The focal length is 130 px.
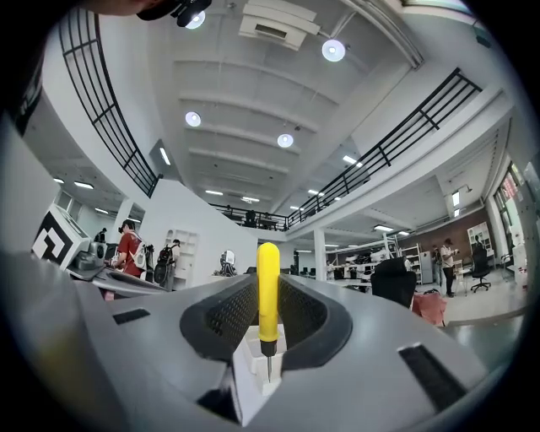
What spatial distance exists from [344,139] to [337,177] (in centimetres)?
131.5

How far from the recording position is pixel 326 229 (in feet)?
13.720

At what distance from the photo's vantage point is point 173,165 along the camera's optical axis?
4535 mm

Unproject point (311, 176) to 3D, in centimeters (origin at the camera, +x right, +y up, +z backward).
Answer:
(187.2, 162.3, -547.9)

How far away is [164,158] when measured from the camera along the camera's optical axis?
4146 millimetres

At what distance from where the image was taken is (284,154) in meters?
5.334

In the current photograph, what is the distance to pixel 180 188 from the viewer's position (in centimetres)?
365.8

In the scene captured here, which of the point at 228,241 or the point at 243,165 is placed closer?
the point at 228,241

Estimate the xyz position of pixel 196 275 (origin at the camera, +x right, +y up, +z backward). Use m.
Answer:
(-2.017, -1.713, -2.991)

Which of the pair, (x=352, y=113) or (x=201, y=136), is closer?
(x=352, y=113)

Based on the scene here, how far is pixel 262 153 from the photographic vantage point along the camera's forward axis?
5.315 meters

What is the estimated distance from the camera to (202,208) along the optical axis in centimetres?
371.3

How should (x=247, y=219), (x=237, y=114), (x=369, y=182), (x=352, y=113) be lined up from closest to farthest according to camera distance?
(x=369, y=182) → (x=352, y=113) → (x=237, y=114) → (x=247, y=219)

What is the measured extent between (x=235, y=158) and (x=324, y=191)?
13.209ft

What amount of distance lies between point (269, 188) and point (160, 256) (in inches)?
237.40

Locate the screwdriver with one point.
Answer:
(268, 283)

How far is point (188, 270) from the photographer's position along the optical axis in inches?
115.94

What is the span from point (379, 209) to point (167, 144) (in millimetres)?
7199
